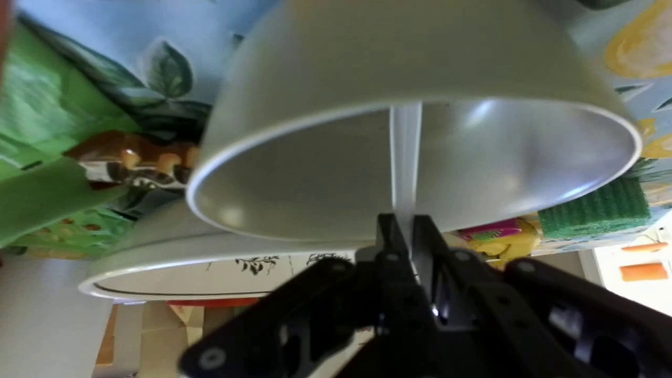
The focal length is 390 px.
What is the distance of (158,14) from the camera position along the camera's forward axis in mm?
135

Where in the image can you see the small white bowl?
(315, 74)

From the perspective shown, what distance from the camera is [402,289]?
100 mm

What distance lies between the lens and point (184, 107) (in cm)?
18.8

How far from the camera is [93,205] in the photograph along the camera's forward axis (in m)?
0.228

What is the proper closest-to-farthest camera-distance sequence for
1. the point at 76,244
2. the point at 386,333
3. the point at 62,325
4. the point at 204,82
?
the point at 386,333 < the point at 204,82 < the point at 76,244 < the point at 62,325

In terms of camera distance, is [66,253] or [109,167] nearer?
[109,167]

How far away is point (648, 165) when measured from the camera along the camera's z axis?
328 millimetres

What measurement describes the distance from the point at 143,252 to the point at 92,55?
109 millimetres

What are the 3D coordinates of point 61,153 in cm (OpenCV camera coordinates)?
(-13.7, -1.8, 19.1)

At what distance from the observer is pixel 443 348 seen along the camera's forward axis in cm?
7.9

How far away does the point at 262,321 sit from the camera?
0.306 ft

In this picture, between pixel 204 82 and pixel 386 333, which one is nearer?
pixel 386 333

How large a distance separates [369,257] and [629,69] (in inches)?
6.35

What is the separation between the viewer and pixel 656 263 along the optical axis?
2.686 metres

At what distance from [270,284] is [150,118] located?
1.042 feet

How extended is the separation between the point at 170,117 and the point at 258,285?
0.313m

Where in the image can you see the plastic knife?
(405,157)

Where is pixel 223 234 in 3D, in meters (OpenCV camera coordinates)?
(-0.060, 0.023, 0.202)
